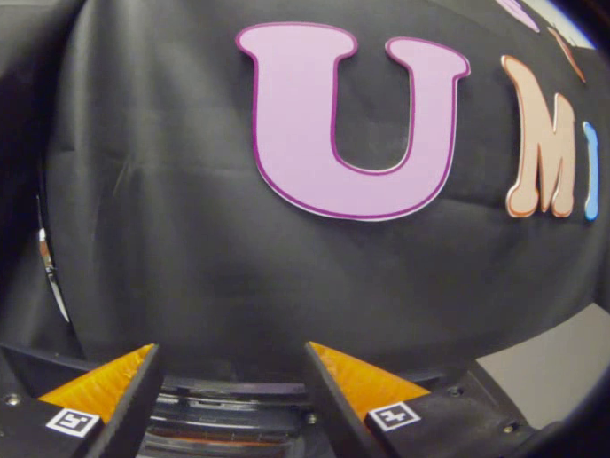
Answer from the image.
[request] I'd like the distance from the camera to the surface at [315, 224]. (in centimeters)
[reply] Approximately 37.1 centimeters.
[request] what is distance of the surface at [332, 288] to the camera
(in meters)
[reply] Approximately 0.396 meters.
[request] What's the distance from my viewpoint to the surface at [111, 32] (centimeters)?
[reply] Approximately 21.4 centimeters.
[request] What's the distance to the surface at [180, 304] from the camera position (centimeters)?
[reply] Approximately 35.8 centimeters.
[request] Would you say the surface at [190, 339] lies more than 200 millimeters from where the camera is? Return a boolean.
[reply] True
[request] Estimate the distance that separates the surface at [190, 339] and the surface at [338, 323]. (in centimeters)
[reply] Approximately 21.7 centimeters.
